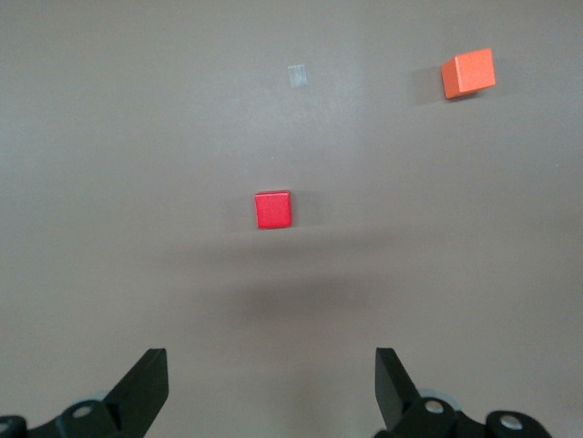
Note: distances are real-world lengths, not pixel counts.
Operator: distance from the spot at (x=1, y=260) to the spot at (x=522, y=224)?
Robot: approximately 837 mm
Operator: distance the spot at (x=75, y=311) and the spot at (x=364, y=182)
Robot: approximately 517 mm
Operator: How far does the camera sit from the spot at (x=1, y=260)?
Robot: approximately 565 mm
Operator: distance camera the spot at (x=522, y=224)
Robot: approximately 556 mm
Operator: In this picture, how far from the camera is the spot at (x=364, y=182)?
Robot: approximately 545 mm
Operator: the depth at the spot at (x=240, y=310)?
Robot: approximately 580 mm
